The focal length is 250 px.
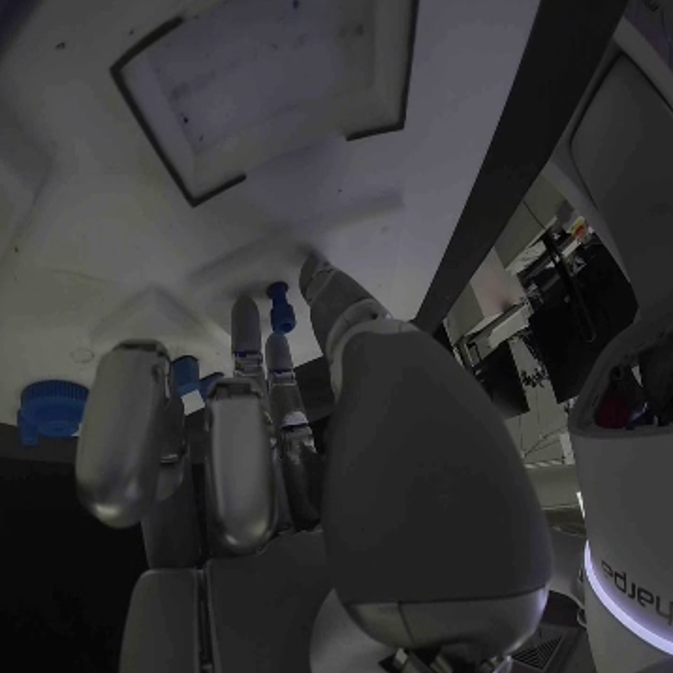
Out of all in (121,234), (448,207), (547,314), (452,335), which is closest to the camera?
(121,234)

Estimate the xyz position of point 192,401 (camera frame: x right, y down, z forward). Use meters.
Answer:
(-0.142, 0.048, 0.221)

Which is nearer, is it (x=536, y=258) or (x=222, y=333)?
(x=222, y=333)

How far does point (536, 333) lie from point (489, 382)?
489 mm

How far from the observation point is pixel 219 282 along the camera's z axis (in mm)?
118

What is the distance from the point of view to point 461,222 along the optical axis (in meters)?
0.162

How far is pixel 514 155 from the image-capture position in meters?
0.120

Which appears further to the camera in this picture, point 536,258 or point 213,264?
point 536,258

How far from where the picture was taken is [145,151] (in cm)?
6.0

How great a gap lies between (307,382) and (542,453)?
4375mm

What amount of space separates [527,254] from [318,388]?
3.346ft

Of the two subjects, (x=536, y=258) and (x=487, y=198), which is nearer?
(x=487, y=198)

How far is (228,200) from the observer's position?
90 millimetres

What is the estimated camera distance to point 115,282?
8.7 centimetres

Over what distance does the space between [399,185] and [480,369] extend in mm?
1574

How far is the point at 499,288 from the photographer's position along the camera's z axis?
1.339 meters

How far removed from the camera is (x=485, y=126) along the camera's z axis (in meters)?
0.099

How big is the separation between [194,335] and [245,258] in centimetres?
6.0

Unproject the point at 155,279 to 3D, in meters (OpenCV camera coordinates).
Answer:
(-0.083, -0.024, 0.099)

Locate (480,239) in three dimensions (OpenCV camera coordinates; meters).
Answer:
(0.121, -0.069, 0.192)

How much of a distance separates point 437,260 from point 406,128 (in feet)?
0.382

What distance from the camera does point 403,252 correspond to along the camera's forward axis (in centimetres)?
16.6

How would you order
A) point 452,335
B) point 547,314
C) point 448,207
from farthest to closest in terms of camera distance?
point 452,335
point 547,314
point 448,207
